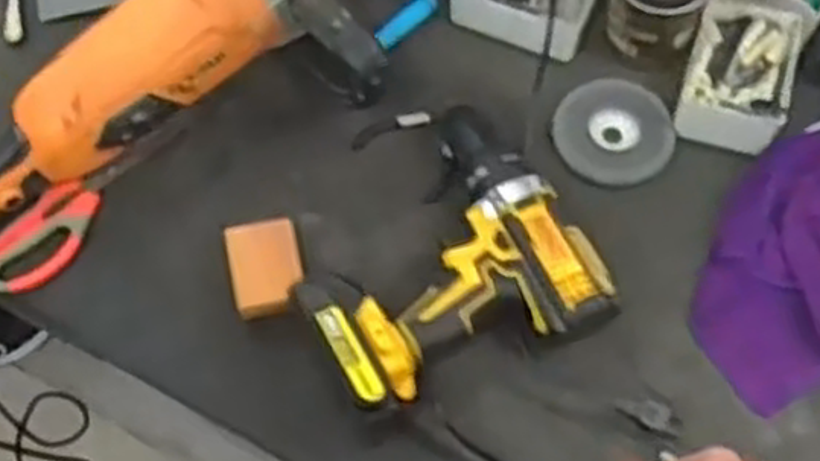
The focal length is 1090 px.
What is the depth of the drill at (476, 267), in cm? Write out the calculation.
Edge pixels: (311, 323), (550, 186)
Actual span ~ 19.8 cm
Span in pixels = sqrt((550 - 311)**2 + (323 - 186)**2) = 275 px
Distance from the camera = focal length * actual span / span in pixels = 1090 * 19.8 / 275 = 78.5 cm
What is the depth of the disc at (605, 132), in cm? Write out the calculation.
Edge pixels: (550, 132), (675, 132)
Actual span ~ 9.7 cm
Span in pixels = 675 - 550 = 125 px
Distance from the camera = focal length * actual span / span in pixels = 1090 * 9.7 / 125 = 84.6 cm
